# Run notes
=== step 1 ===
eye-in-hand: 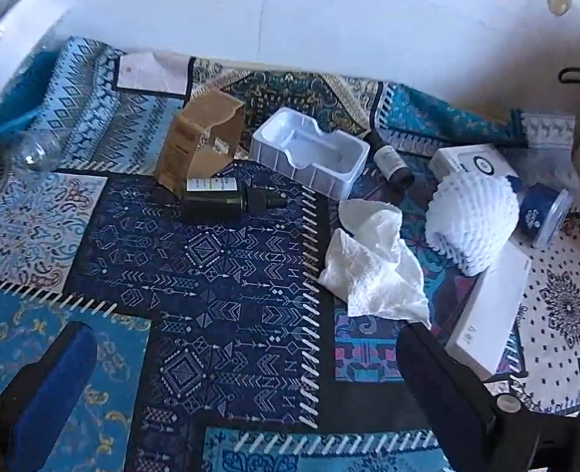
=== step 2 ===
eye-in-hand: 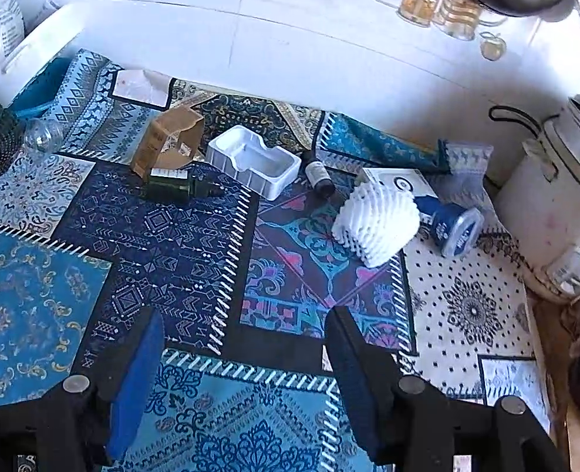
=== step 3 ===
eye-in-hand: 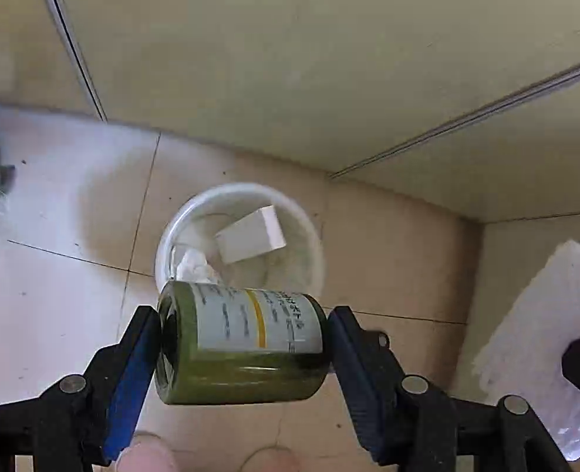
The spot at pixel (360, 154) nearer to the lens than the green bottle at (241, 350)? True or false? false
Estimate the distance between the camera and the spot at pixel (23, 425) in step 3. ~2.2 inches
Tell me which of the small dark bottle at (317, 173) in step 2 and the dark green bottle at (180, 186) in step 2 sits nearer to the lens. the dark green bottle
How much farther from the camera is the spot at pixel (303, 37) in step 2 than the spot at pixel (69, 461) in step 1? 10.5 inches
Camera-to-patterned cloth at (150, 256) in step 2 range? ~13.5 inches
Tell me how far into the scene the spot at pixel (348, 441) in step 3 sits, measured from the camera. ~21.8 inches
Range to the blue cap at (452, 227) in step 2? ~16.9 inches
